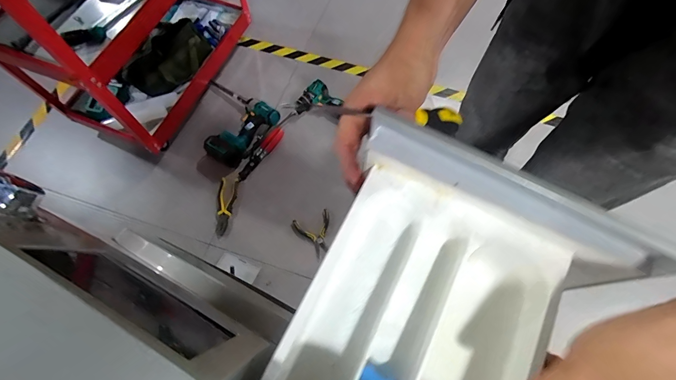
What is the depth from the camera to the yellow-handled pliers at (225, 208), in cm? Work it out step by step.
Opposite edges: (232, 172), (219, 237)
Physical size parallel to the image plane ≈ 21.7 cm
Size in pixels = √((232 − 219)² + (237 − 172)²) = 66 px
Focal length ≈ 340 px
Distance from the camera = focal length × physical size ÷ size in pixels = 340 × 21.7 ÷ 66 = 111.8 cm
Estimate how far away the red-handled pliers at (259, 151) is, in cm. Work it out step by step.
Opposite edges: (281, 127), (238, 182)
Physical size parallel to the image plane ≈ 24.8 cm
Size in pixels = √((281 − 238)² + (182 − 127)²) = 70 px
Distance from the camera = focal length × physical size ÷ size in pixels = 340 × 24.8 ÷ 70 = 120.5 cm
